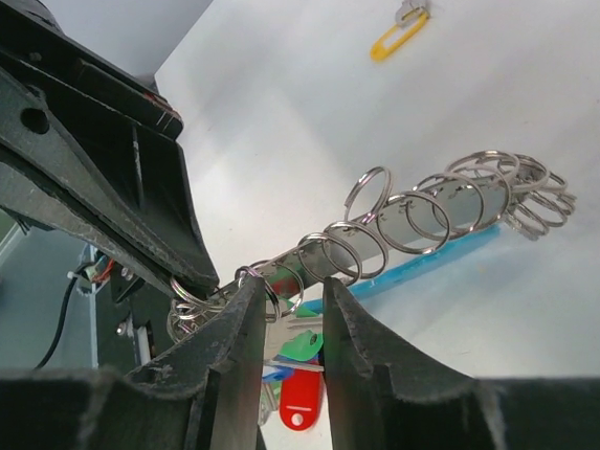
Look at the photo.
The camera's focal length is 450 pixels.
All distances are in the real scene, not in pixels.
**Question:** Find the distance between the spot at pixel x=43, y=67 and the spot at pixel x=509, y=284. No need to be exact.
**Answer:** 0.22 m.

**Question:** What's the depth of the spot at pixel x=2, y=179 in this frame? No need to be exact.
**Answer:** 0.15 m.

**Question:** Please report the distance between the lens and the spot at pixel x=179, y=229. No need to be exact.
**Answer:** 0.17 m.

**Question:** Next, the distance between the spot at pixel x=409, y=384 and the spot at pixel x=2, y=179. No need to be exact.
**Answer:** 0.15 m.

